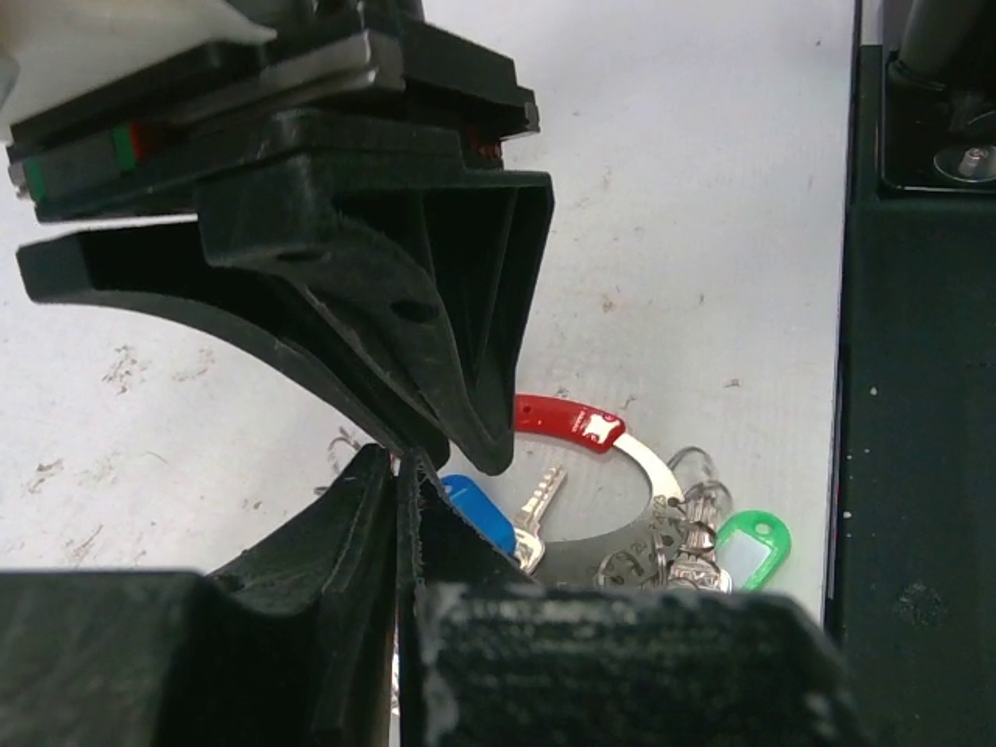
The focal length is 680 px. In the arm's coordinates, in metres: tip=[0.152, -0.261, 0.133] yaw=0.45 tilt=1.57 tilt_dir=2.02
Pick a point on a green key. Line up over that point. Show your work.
Green key: at (755, 536)
Going straight down, the gripper lands at: (396, 458)
Error right in the image: about 0.102 m
Error up in the image: about 0.031 m, ignoring height (the point only appears below the landing spot because of the viewpoint)
Image right, in the arm's axes = (cos(yaw), sin(yaw)) = (cos(0.45), sin(0.45)) = (0.900, 0.435)
Image up, in the arm's axes = (-sin(yaw), cos(yaw)) = (-0.435, 0.900)
Move = error right * image right + error up * image up = 0.102 * (0.900, 0.435) + 0.031 * (-0.435, 0.900) = (0.078, 0.072) m
New position = tip + move = (0.152, -0.261) + (0.078, 0.072) = (0.230, -0.189) m
Length of the move = sqrt(0.078^2 + 0.072^2) = 0.106 m
Lined up before the move (within 0.02 m)? 0.106 >= 0.02, so no
